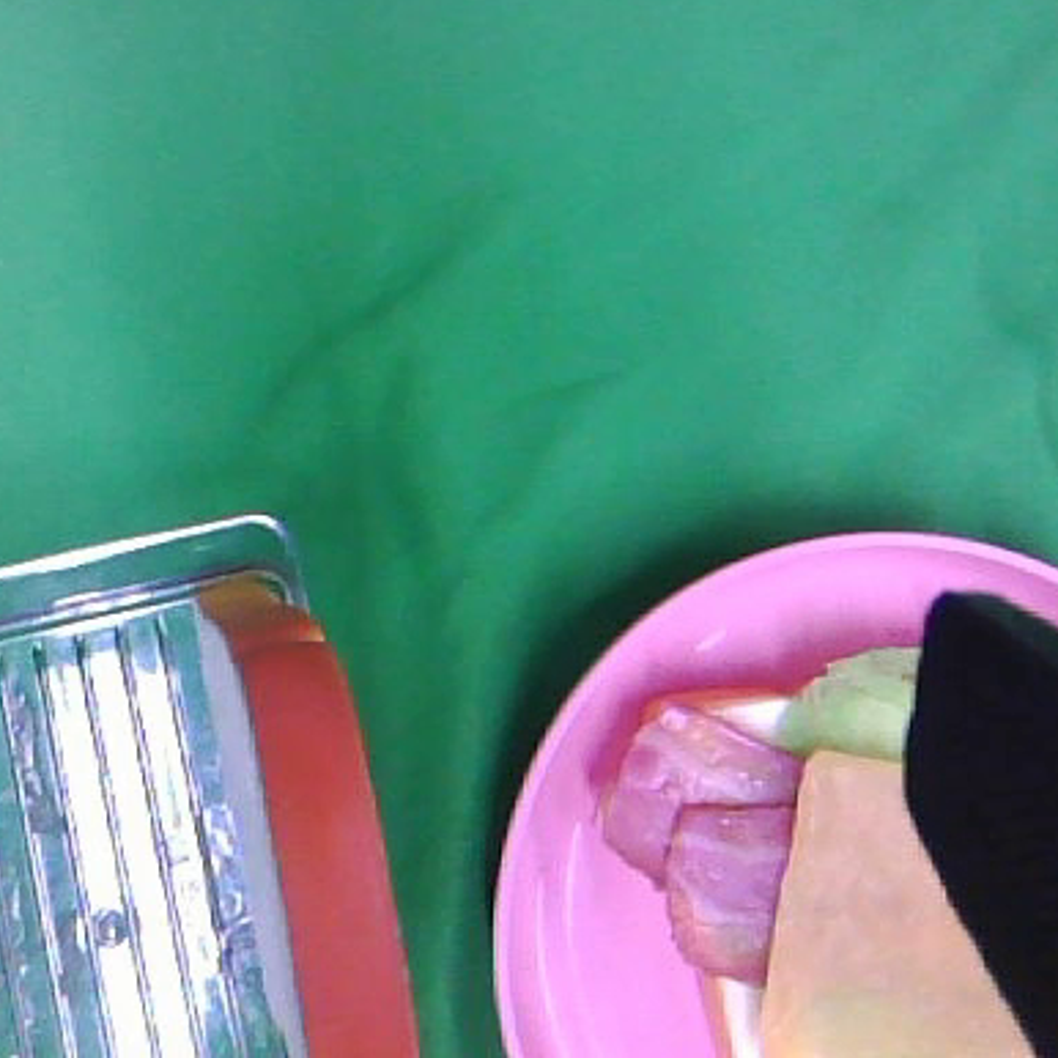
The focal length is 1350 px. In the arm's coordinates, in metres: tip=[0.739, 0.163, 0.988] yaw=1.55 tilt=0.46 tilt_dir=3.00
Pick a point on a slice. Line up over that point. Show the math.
Slice: pixel (878, 974)
Where the gripper would land: (291, 543)
Offset right in the picture ≈ 0.150 m
Offset up in the picture ≈ -0.104 m
Picture right, in the arm's axes = (cos(yaw), sin(yaw)) = (cos(1.55), sin(1.55)) = (0.021, 1.000)
Picture up, in the arm's axes = (-sin(yaw), cos(yaw)) = (-1.000, 0.021)
Move = offset right × picture right + offset up × picture up = 0.150 × (0.021, 1.000) + (-0.104) × (-1.000, 0.021) = (0.107, 0.148) m
Goal = tip + move = (0.739, 0.163) + (0.107, 0.148) = (0.846, 0.311) m
Distance to move = √(0.107² + 0.148²) = 0.183 m
Already lined up (within 0.02 m)? 0.183 ≥ 0.02, so no
